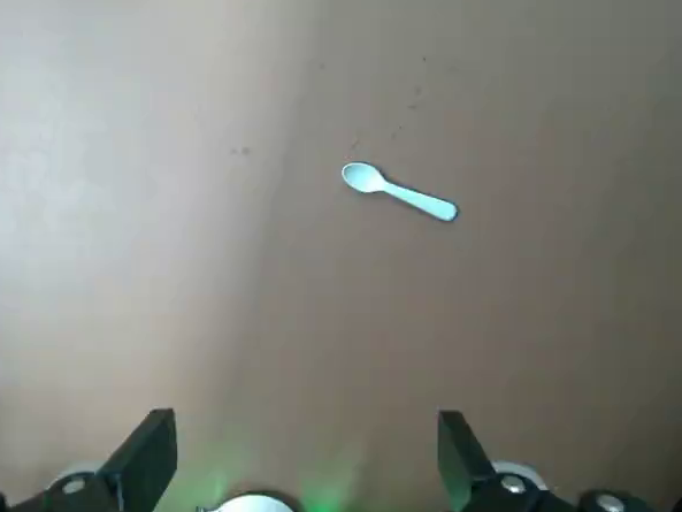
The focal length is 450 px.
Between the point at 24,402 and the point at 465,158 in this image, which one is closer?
the point at 465,158

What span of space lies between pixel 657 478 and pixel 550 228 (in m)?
0.474

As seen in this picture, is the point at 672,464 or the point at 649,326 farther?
the point at 672,464

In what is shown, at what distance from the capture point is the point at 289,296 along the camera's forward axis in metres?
0.601

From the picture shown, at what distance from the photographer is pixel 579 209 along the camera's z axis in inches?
22.89

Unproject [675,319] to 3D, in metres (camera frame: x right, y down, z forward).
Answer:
(0.474, 0.090, 0.632)

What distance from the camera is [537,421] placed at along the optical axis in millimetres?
674

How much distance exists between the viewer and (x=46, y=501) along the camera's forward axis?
91mm

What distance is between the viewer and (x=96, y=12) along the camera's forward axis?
0.492 metres

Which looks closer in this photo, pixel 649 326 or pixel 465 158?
pixel 465 158

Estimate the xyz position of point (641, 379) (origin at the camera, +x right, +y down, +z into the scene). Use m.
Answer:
(0.444, 0.183, 0.659)

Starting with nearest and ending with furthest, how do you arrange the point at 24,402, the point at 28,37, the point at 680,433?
the point at 28,37 < the point at 24,402 < the point at 680,433

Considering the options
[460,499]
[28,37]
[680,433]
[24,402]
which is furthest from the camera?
[680,433]

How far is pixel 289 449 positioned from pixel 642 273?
56.4 centimetres

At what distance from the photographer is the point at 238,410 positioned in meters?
0.648

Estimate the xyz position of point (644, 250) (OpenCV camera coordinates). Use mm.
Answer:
(408, -8, 600)

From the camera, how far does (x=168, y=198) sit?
1.823 feet

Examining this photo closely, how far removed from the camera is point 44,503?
9.1 centimetres

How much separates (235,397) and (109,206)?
12.35 inches

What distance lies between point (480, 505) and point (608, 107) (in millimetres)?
592

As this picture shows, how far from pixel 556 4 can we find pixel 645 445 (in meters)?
0.655

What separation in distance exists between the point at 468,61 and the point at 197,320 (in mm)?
476

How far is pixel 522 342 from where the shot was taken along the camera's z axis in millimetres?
634
